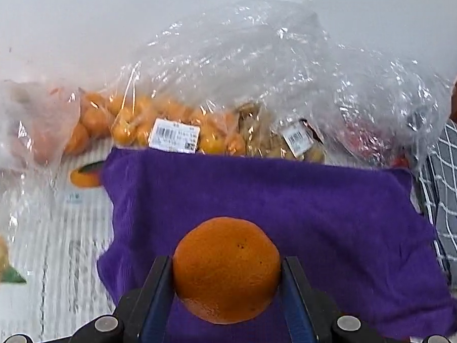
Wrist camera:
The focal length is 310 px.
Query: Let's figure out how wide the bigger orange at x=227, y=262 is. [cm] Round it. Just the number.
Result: 4
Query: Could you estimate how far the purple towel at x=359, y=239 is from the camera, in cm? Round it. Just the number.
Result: 34
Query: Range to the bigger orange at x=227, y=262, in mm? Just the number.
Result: 105
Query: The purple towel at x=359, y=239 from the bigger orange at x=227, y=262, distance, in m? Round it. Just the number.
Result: 0.28
